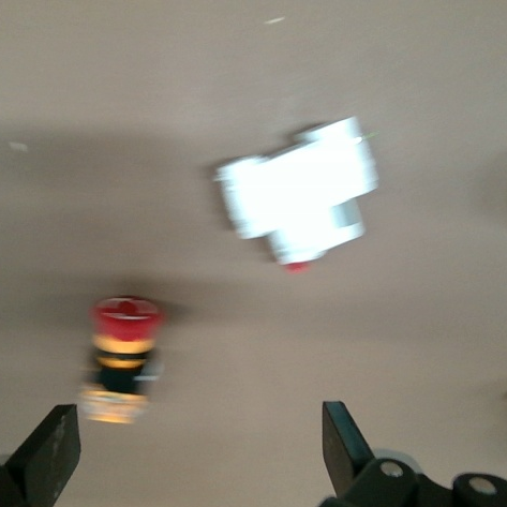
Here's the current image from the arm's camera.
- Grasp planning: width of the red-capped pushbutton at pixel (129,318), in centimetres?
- Around 4.1 cm, I'd say.
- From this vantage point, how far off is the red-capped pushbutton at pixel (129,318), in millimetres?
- Depth: 249 mm.
